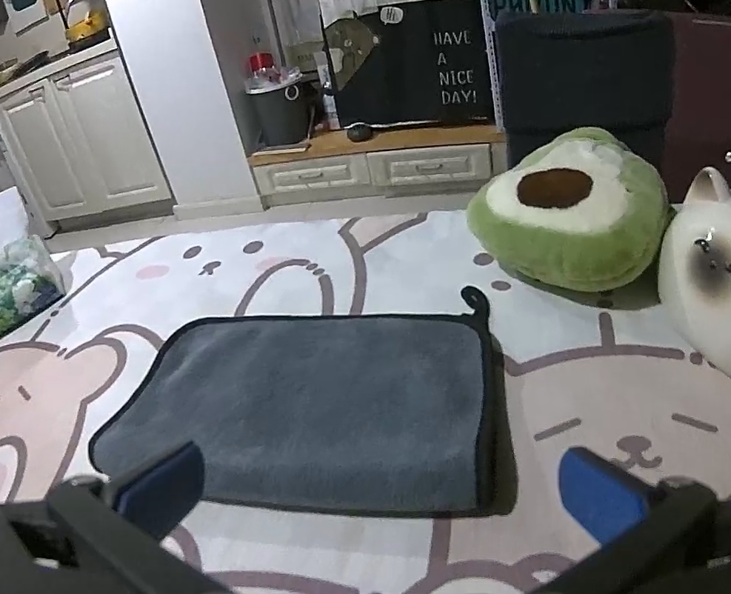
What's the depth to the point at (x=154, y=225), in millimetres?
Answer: 2505 millimeters
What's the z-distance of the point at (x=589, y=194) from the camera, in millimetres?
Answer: 422 millimeters
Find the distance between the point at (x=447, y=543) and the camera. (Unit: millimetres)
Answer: 309 millimeters
